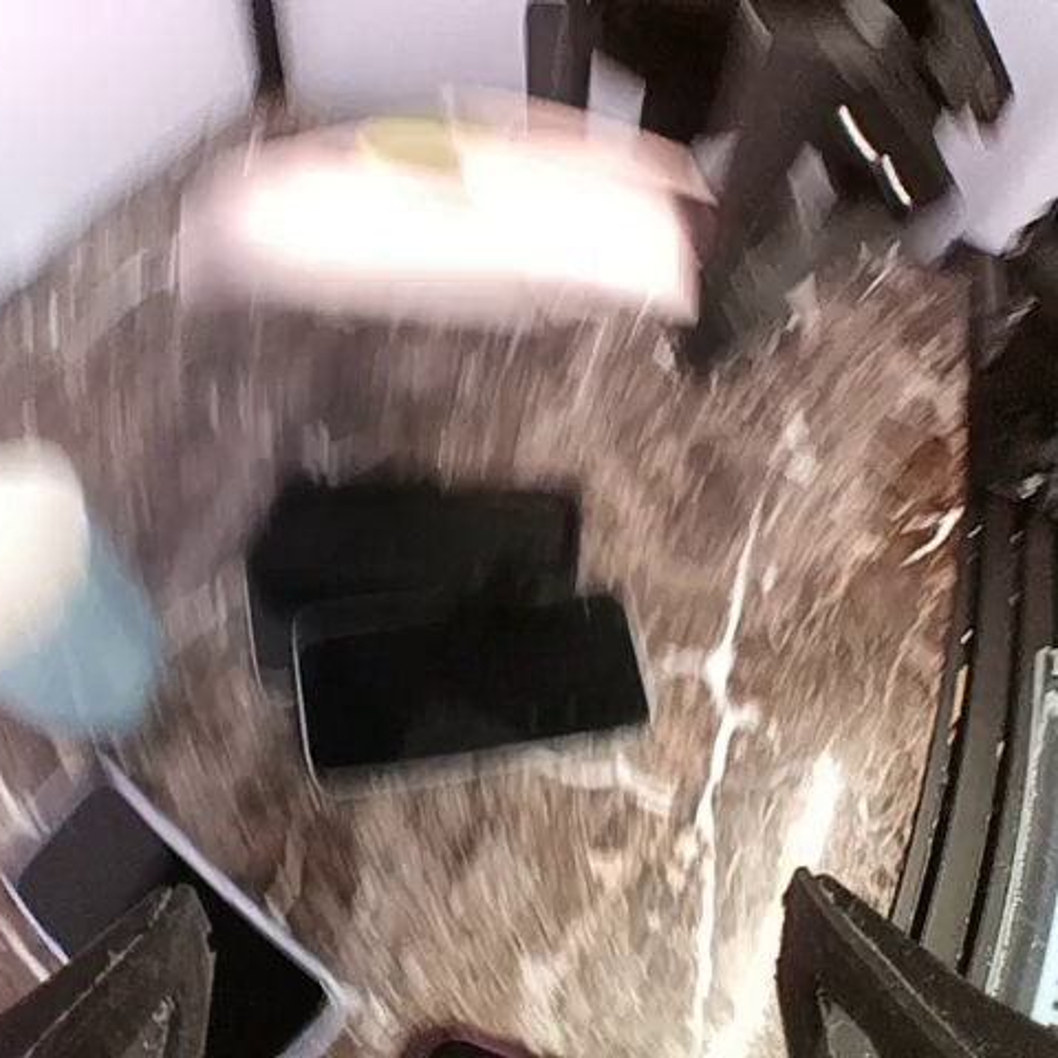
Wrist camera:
the phone seen at (404,677) aperture needed: 0.07 meters
the phone seen at (404,677) longest dimension: 0.15 meters
